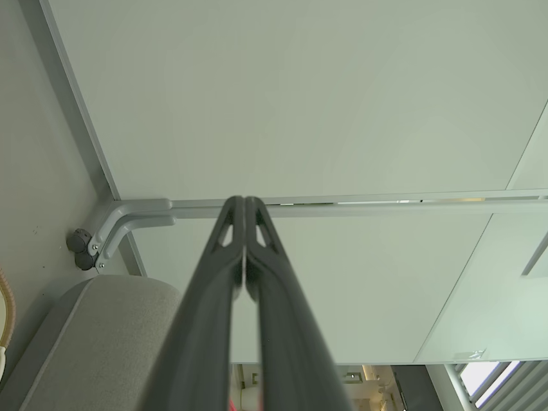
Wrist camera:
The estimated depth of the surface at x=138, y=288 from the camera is 706 mm.
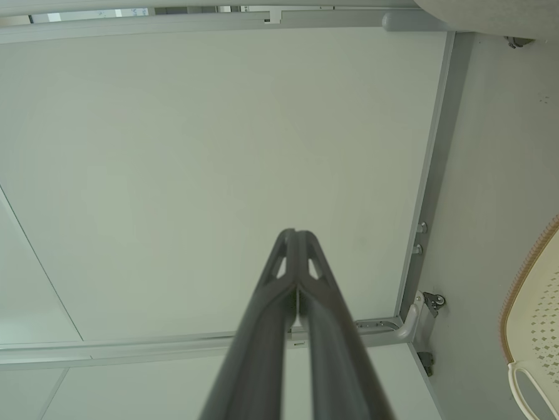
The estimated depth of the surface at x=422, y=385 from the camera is 866 mm.
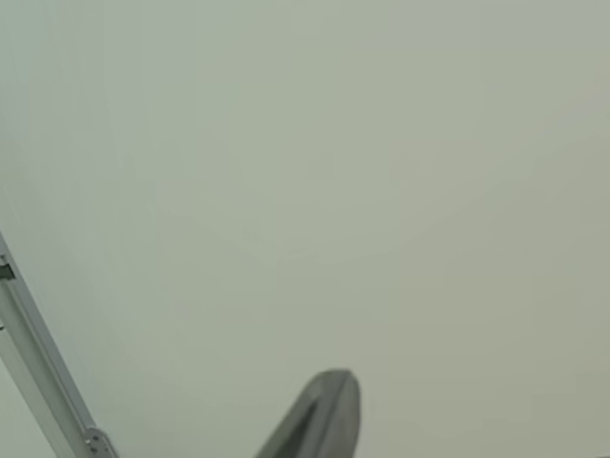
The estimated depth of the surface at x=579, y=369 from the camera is 835 mm.
